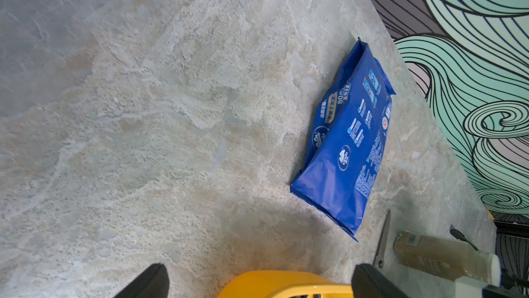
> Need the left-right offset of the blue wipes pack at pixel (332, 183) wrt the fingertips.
right 82mm
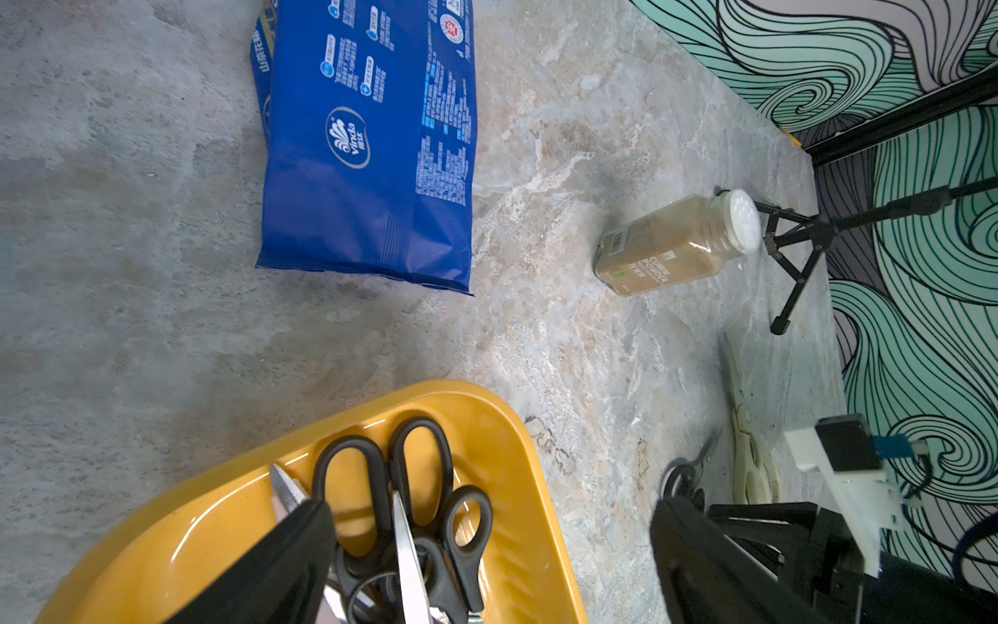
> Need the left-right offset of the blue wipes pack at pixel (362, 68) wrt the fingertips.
left 65mm
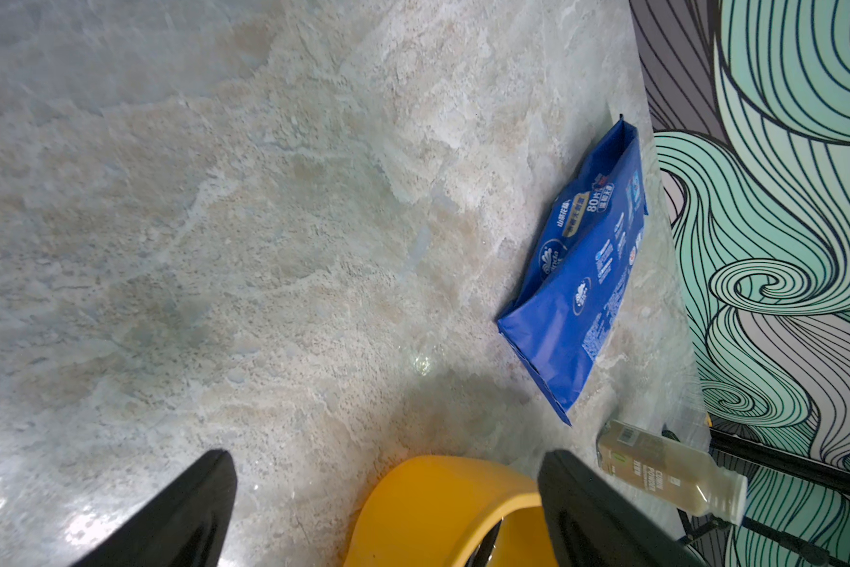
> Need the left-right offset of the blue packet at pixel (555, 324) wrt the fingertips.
right 120mm
